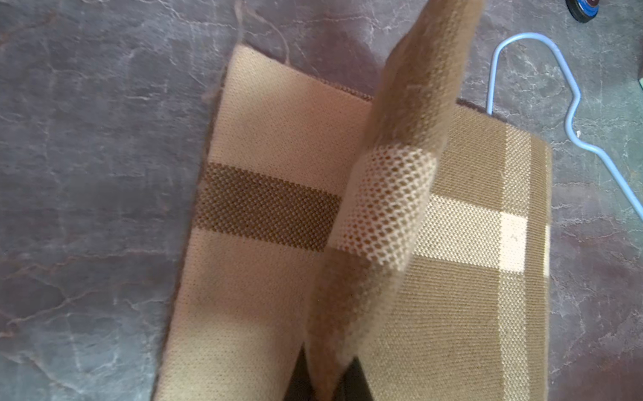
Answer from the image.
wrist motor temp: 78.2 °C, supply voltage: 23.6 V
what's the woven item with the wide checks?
It's a piece of brown and beige cloth, like a scarf or placemat.
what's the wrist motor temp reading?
78.2 °C
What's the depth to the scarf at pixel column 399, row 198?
Looks like 3.4 in.
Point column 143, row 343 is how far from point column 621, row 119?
Best guess: 17.4 in.
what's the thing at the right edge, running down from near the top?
It's a thin, bent light-blue cord or wire.
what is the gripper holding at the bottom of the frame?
a fold of the fabric
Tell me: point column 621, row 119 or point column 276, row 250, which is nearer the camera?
Point column 276, row 250 is in front.
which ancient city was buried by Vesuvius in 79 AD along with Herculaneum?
Pompeii
